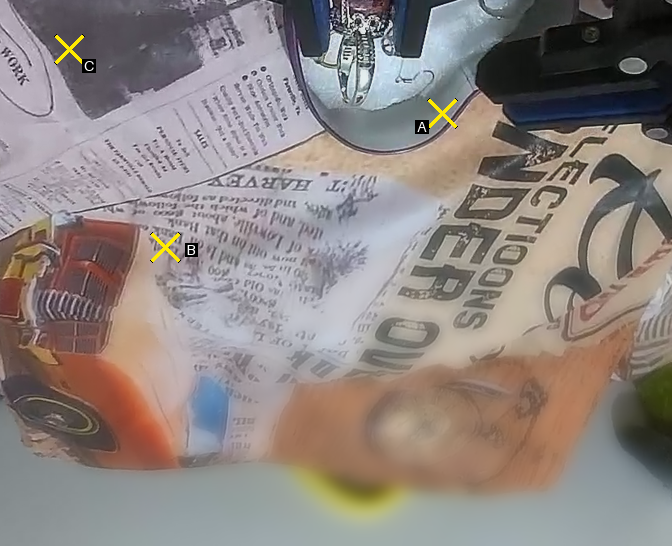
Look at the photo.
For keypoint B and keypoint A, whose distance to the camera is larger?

keypoint B

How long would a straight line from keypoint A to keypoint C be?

approx. 0.144 m

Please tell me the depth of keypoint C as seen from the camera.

approx. 0.153 m

